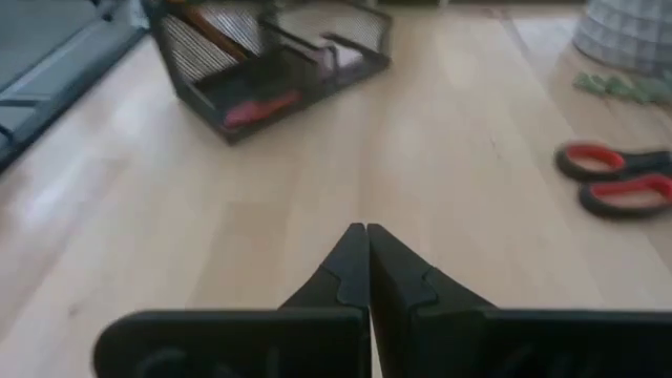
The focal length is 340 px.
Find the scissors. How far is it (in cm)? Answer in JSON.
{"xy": [631, 174], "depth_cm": 25.2}
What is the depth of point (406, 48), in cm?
41.1
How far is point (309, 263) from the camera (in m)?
0.21
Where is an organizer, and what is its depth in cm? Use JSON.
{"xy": [259, 57], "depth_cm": 32.8}
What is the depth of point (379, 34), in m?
0.36
